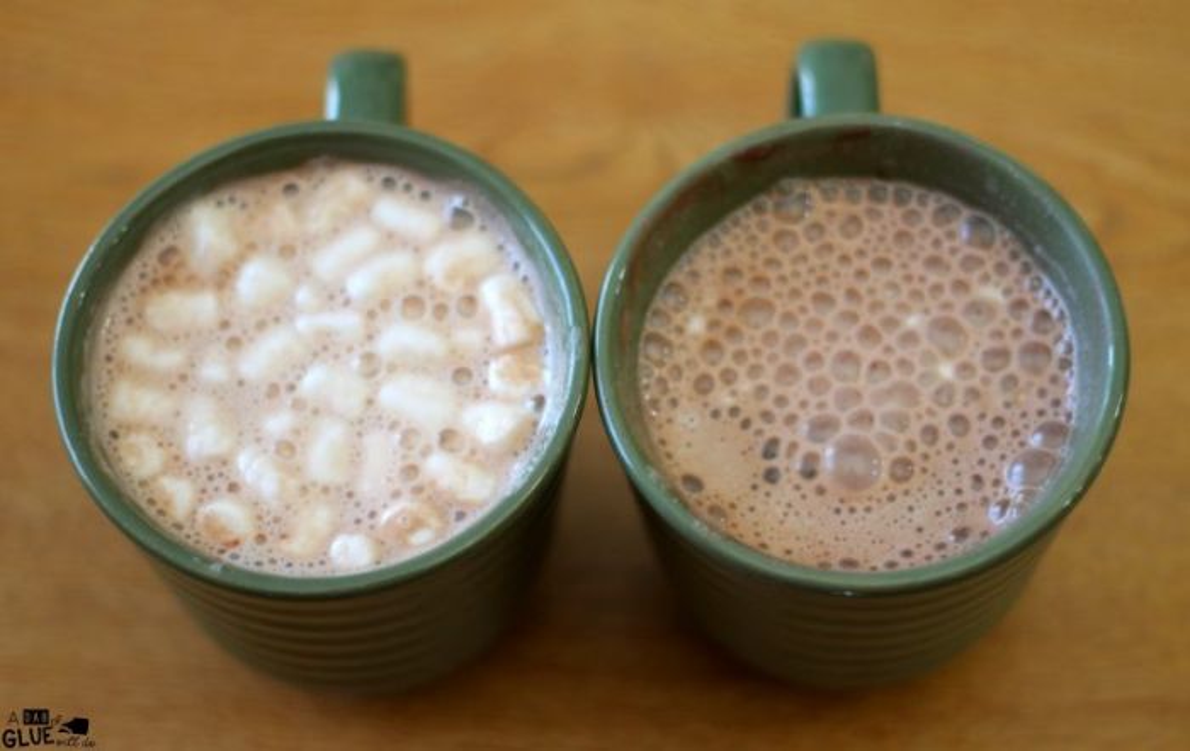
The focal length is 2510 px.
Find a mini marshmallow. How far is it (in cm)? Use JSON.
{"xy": [461, 262], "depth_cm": 45.4}
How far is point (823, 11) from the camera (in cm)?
53.0
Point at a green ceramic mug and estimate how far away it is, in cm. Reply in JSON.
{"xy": [810, 597], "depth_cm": 41.0}
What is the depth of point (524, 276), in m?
0.451
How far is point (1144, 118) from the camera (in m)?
0.515
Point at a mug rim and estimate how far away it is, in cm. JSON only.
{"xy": [378, 575], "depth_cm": 40.9}
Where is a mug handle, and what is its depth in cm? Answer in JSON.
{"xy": [366, 87], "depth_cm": 46.7}
